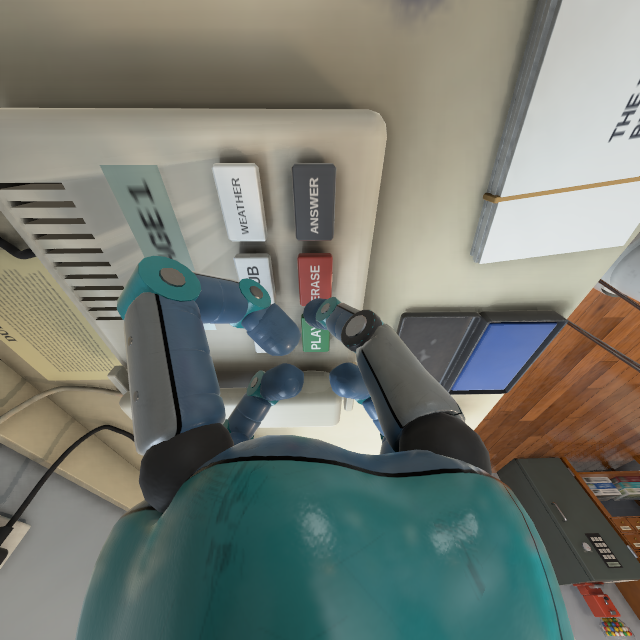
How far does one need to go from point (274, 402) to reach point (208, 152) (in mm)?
120

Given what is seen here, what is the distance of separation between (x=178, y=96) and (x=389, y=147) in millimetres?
117

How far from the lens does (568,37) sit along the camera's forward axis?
4.09 inches

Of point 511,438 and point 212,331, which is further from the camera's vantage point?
point 511,438

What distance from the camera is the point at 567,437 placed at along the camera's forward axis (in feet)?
7.114

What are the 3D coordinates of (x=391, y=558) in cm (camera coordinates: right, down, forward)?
(0.8, 2.7, 2.6)

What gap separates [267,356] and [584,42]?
0.781ft

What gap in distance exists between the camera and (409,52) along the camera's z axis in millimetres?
115

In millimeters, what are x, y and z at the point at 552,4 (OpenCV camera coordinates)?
(100, -136, 100)

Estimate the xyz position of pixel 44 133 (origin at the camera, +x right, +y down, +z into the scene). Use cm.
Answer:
(-11.8, -8.0, 10.0)

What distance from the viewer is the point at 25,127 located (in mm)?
99

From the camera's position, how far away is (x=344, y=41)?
0.112 metres

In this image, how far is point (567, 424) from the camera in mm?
2013

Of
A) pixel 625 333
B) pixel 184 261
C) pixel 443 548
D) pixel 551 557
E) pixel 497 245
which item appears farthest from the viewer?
pixel 551 557

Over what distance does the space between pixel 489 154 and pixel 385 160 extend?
0.063 meters

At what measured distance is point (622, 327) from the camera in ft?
4.336

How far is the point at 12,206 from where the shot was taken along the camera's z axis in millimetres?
118

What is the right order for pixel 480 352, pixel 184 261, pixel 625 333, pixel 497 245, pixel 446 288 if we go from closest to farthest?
pixel 184 261
pixel 497 245
pixel 446 288
pixel 480 352
pixel 625 333

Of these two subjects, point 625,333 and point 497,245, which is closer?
point 497,245

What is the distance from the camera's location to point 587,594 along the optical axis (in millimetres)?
1838

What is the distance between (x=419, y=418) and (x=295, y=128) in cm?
12.0

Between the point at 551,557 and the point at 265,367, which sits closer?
the point at 265,367

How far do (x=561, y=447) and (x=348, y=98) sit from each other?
349.9 centimetres
